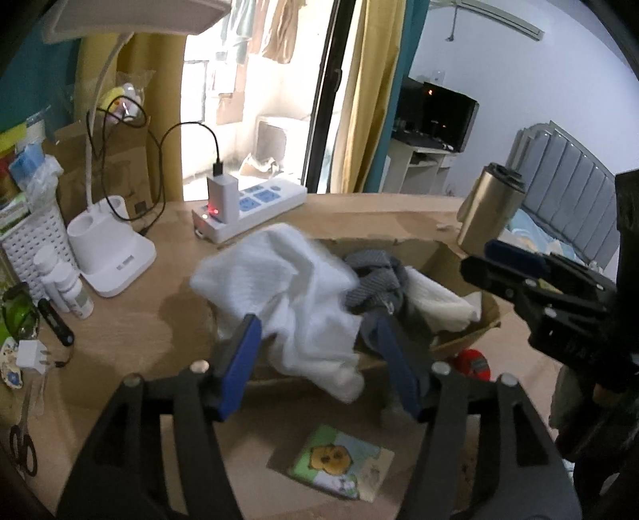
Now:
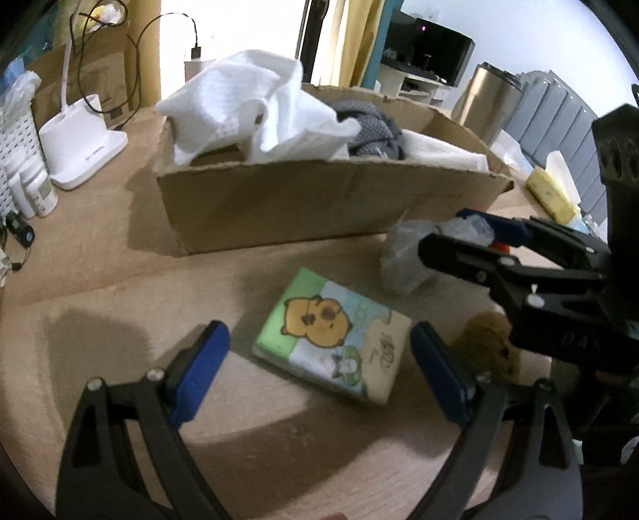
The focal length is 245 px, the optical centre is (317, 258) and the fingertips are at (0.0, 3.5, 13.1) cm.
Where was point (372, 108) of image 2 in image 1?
[383, 256]
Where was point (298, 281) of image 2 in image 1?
[319, 434]
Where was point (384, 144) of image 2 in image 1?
[391, 293]
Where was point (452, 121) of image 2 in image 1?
[454, 248]
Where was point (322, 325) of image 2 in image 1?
[334, 462]
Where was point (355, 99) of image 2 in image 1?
[369, 248]
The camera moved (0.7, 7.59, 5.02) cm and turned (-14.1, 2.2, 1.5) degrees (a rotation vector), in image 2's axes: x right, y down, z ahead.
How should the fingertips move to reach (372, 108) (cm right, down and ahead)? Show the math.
In image 1: (383, 256)
Lens distortion: too large to triangulate
Depth by eye: about 19.4 cm
Right of the camera: about 5.1 cm
Down from the camera: about -14.0 cm
From the fingertips = (right, down, depth) - fingertips = (5.1, -14.0, 19.4) - (0.0, 3.5, 13.1) = (5.1, -17.5, 6.3) cm
Between the fingers? no
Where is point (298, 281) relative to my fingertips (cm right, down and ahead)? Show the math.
In image 1: (319, 434)
Lens distortion: too large to triangulate
Depth by eye: about 11.5 cm
Right of the camera = (x - centre x) * depth / focal length = (298 - 317) * 11.5 / 245 = -0.9 cm
Down from the camera = (y - centre y) * depth / focal length = (281 - 258) * 11.5 / 245 = 1.1 cm
From the fingertips = (right, down, depth) - fingertips = (-0.9, 1.1, 11.5) - (0.0, 3.5, 13.1) = (-0.9, -2.4, -1.6) cm
Between the fingers? no
